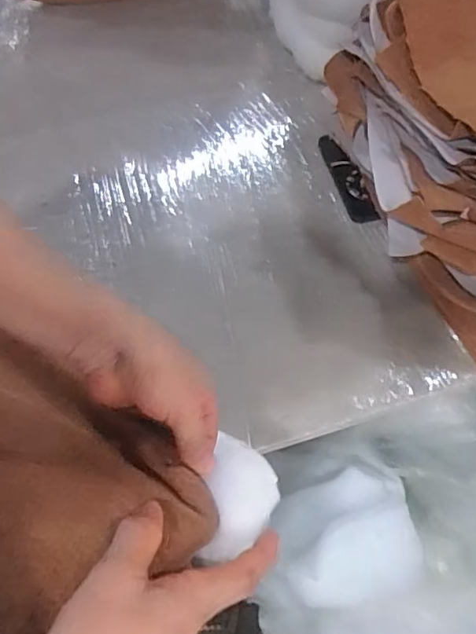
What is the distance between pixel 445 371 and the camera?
62.9 centimetres

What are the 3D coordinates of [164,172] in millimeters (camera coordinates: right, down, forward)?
(-111, -225, 763)

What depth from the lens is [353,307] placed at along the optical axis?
0.644m

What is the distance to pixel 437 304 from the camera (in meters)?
0.595

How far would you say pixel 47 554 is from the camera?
0.341 m

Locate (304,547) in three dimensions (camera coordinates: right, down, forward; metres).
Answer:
(0.105, 0.354, 0.871)

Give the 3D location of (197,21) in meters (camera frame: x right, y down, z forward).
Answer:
(-0.078, -0.570, 0.916)

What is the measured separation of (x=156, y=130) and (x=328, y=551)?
716 mm

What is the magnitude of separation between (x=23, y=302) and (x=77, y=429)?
127 mm

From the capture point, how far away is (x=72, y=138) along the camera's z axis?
2.600ft

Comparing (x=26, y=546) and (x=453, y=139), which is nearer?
(x=26, y=546)

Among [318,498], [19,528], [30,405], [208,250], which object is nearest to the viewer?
[19,528]

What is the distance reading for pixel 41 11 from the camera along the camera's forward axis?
3.069 ft

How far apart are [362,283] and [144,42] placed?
24.99 inches

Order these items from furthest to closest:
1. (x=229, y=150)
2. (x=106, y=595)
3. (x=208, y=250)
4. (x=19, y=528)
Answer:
(x=229, y=150) → (x=208, y=250) → (x=19, y=528) → (x=106, y=595)

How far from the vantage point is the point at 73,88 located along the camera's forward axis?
0.850 meters

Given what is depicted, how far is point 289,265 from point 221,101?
0.342m

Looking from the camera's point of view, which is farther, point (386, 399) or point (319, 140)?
point (319, 140)

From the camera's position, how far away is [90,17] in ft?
3.051

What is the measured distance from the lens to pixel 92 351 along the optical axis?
372mm

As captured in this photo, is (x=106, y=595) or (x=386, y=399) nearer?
(x=106, y=595)

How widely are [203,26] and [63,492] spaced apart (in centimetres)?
86.6

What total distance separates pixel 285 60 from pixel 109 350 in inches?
26.96
